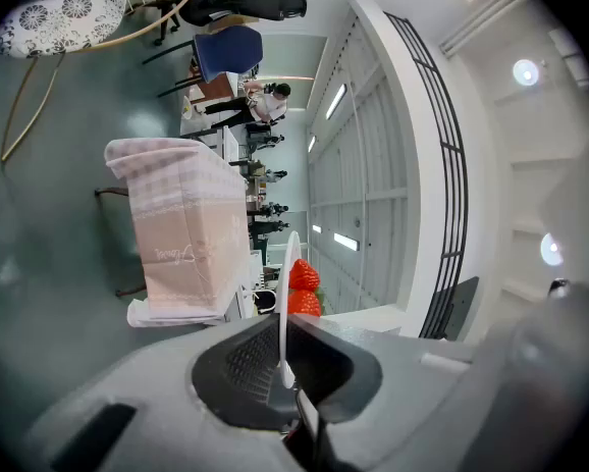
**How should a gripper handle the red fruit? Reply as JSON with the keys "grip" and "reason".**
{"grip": "gentle", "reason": "strawberries are soft and bruise easily if squeezed"}

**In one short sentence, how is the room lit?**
The room is brightly lit by ceiling lights.

**camera to the strawberries at pixel (301,284) distance pls
[metres] Number only.**
0.14

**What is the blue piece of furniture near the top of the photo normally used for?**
Sitting on

